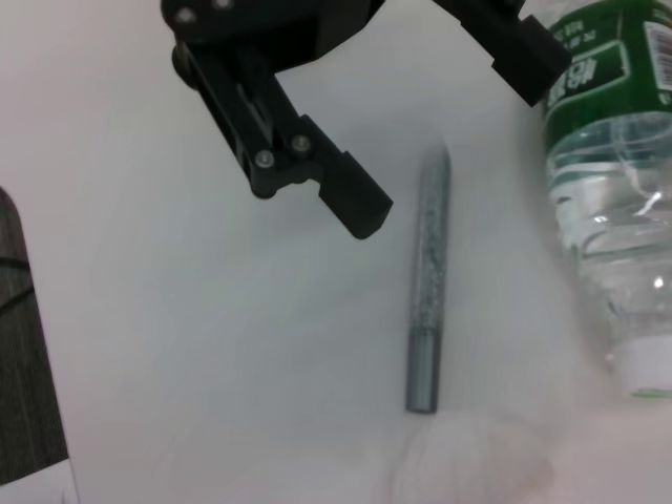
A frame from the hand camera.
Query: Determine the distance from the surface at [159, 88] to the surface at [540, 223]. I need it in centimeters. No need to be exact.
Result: Around 20 cm.
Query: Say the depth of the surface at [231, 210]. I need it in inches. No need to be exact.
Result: Around 12 in.
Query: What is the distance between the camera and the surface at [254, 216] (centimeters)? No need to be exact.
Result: Around 30 cm.
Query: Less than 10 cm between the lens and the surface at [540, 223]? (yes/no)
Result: No.
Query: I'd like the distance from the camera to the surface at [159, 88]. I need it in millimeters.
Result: Around 336 mm.
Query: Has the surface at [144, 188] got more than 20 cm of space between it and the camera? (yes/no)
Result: Yes.
